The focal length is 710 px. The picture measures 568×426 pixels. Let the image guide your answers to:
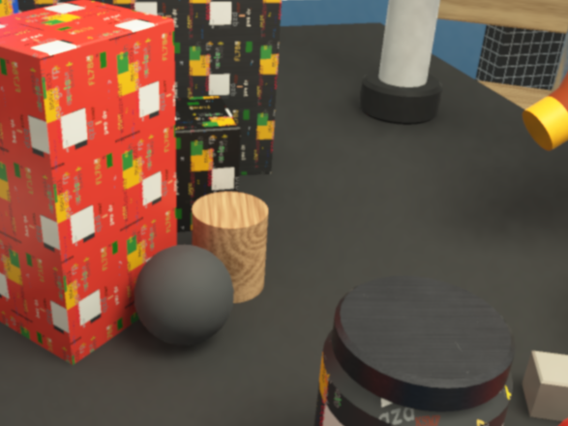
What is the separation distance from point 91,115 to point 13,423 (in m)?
0.16

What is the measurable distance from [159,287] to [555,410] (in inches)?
8.42

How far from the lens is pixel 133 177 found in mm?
380

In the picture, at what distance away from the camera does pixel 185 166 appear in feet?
1.62

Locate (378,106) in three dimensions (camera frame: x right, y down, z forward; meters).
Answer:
(0.095, -0.107, 0.728)

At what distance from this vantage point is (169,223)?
1.383ft

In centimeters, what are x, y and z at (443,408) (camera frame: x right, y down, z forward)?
(5.5, 6.8, 25.2)

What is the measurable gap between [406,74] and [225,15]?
24.6 cm

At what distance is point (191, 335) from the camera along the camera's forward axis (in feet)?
1.26

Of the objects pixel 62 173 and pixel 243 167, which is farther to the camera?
pixel 243 167

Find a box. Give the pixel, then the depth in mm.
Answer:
(69, 163), 336 mm

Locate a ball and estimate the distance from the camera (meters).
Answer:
(184, 294), 0.375 meters

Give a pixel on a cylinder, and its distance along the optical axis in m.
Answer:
[234,237], 0.424 m

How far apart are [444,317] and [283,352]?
149 mm

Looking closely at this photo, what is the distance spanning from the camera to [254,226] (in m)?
0.43

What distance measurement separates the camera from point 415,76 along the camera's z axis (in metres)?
0.72

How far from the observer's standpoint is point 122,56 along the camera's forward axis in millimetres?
345

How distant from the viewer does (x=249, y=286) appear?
44.6 cm

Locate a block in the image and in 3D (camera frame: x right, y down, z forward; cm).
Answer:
(555, 385), at (13.6, 8.6, 36.6)
